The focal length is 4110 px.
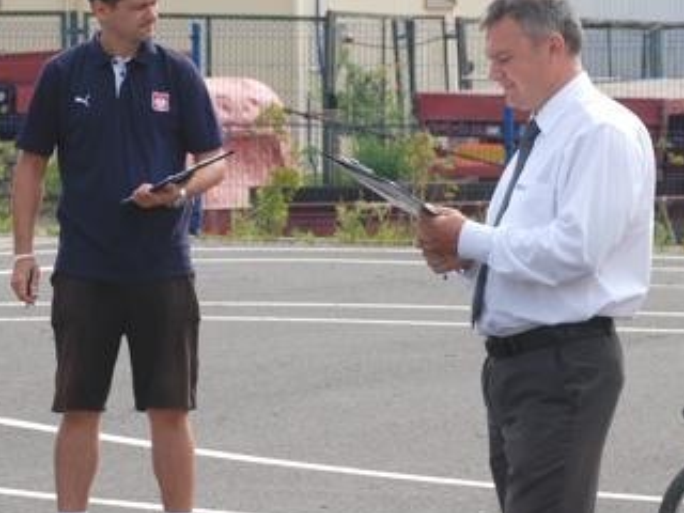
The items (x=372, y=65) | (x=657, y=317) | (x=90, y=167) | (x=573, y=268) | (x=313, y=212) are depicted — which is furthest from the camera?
(x=372, y=65)

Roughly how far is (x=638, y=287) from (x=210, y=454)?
8.98 meters

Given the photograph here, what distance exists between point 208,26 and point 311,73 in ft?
5.18

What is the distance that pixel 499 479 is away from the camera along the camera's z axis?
989cm

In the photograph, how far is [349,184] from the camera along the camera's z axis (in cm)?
4102

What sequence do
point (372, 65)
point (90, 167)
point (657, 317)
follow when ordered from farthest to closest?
point (372, 65) → point (657, 317) → point (90, 167)

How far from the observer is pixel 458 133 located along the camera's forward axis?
4317 cm

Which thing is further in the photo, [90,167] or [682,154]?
[682,154]

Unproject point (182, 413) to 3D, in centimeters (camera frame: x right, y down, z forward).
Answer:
(-53, 52, 1365)

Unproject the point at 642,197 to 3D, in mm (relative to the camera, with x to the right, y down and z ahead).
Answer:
(701, -137, 9581)

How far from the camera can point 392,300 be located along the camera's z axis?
29.2 meters

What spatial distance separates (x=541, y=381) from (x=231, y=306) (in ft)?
61.8

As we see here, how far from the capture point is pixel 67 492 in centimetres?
1364

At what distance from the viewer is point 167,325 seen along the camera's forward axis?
13460 mm

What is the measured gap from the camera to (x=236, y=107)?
135 ft

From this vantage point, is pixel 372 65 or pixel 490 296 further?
pixel 372 65

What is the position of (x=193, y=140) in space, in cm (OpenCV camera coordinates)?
(-50, -39, 1371)

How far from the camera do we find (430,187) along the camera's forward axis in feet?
130

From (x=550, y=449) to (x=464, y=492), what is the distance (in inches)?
292

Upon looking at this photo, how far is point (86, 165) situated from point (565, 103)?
4077 millimetres

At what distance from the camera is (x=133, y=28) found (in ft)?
43.9

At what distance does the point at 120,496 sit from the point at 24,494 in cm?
40

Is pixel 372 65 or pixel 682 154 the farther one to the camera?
pixel 372 65
